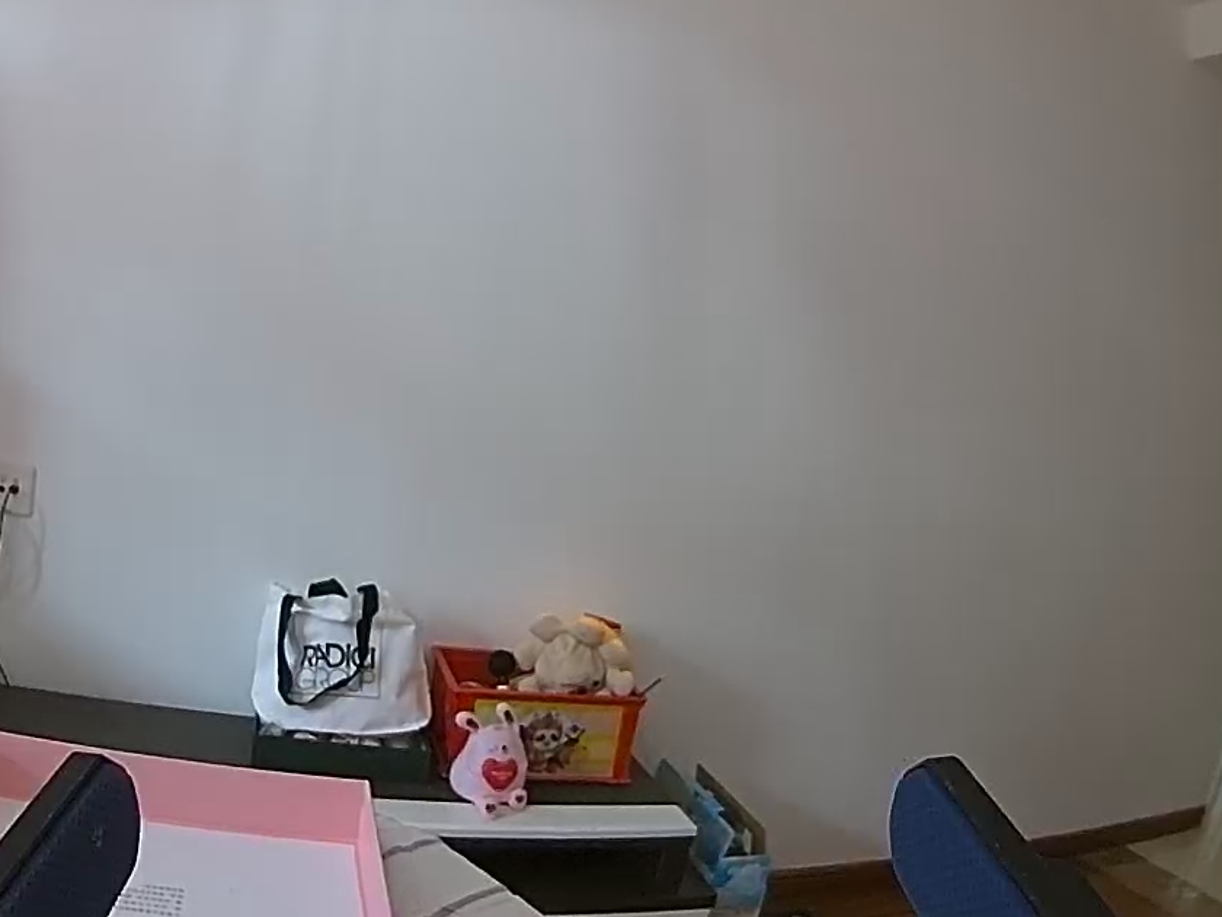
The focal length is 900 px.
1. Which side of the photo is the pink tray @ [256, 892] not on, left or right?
right
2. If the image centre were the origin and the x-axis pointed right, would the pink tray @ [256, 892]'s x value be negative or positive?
negative
